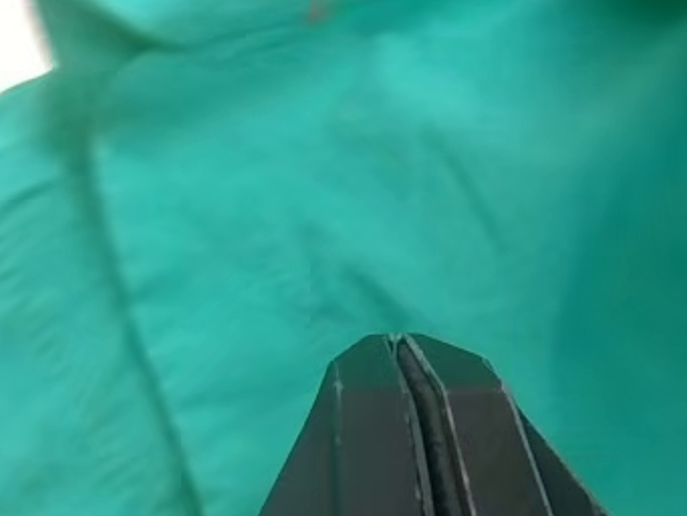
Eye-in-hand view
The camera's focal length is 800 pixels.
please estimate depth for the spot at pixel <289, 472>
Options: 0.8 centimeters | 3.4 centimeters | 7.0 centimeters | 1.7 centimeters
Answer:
7.0 centimeters
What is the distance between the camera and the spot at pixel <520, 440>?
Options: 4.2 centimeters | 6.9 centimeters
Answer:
6.9 centimeters
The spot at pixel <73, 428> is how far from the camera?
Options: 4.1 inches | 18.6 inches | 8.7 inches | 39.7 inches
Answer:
4.1 inches
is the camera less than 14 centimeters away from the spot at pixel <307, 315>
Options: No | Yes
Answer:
Yes
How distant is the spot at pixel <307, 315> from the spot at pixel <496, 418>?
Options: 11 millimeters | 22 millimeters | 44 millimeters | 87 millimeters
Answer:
44 millimeters
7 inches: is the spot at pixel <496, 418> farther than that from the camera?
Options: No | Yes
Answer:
No
